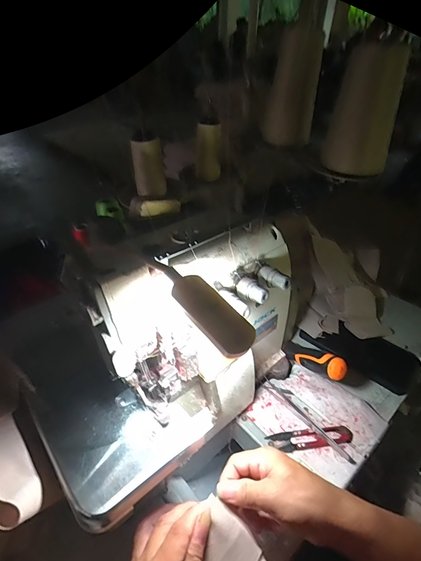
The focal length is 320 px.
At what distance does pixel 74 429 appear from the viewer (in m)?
0.30

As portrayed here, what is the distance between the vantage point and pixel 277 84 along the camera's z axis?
1.794 ft

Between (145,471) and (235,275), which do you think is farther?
(235,275)

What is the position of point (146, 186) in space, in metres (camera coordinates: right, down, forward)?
(-0.113, -0.166, 0.568)

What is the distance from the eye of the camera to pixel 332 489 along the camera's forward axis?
0.909ft

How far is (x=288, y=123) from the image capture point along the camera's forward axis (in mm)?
565

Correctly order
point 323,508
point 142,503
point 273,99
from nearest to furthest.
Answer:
point 323,508
point 142,503
point 273,99

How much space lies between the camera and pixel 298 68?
51.2 cm

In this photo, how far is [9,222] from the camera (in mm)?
2032

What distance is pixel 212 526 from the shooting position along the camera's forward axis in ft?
0.92

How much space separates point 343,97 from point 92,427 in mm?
538

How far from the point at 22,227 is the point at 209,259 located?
216.1 centimetres

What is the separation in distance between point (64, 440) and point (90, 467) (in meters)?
0.04

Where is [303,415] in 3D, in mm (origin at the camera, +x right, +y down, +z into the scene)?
(121, 176, 422)

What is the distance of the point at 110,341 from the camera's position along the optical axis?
26.6cm

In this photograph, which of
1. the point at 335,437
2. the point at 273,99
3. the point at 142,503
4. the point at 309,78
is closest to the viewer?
the point at 142,503

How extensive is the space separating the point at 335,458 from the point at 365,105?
1.535 feet

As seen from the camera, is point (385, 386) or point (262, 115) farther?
point (262, 115)

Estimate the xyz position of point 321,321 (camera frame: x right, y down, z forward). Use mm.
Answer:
(185, 67, 536)

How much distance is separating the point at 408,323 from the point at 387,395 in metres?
0.16

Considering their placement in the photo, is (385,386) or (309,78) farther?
(309,78)

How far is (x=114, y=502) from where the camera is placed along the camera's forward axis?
25.6 cm

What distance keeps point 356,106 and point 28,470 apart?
58.3cm
